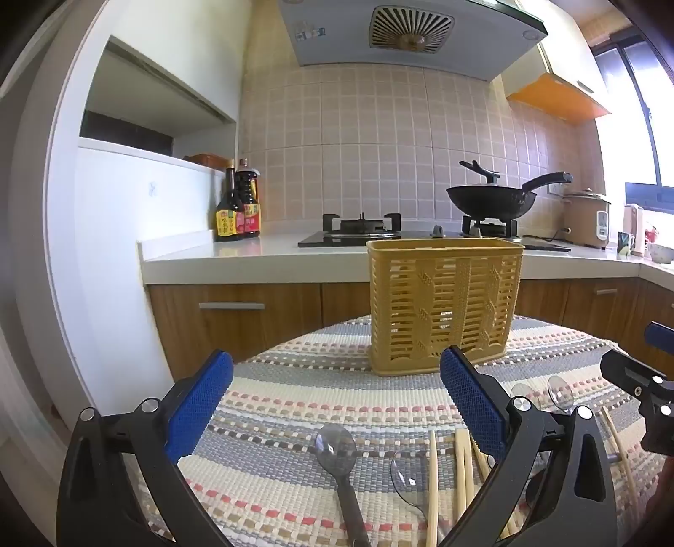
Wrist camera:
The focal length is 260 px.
- Looking at this photo, what's the depth of the spot at column 140, row 242 in millimetres? Number only.
= 437
- If you measured straight from the smoky-grey spoon at pixel column 337, row 446 to the black wok at pixel column 490, row 201 with a ruler, what would you get in millimetres? Number only.
= 704
- Range to the black wok at pixel column 490, row 201 in millimetres? Number only.
= 612
- What distance separates the smoky-grey spoon at pixel column 337, row 446 from the camera in millimetres? Number only.
= 186
- Estimate the true distance between the woven striped mat at pixel column 295, row 378 and the spot at column 207, row 308. Report lengths in millimetres. Number only.
= 286
- In this picture, how far from the camera is the woven striped mat at pixel column 295, row 378 in millimetres? Number only.
= 285
- More than 600 millimetres between the camera and the spot at column 240, row 236?
= yes
- Would you say the spot at column 382, row 416 is behind the spot at column 207, row 308, depth-wise, from the camera's view?
= no
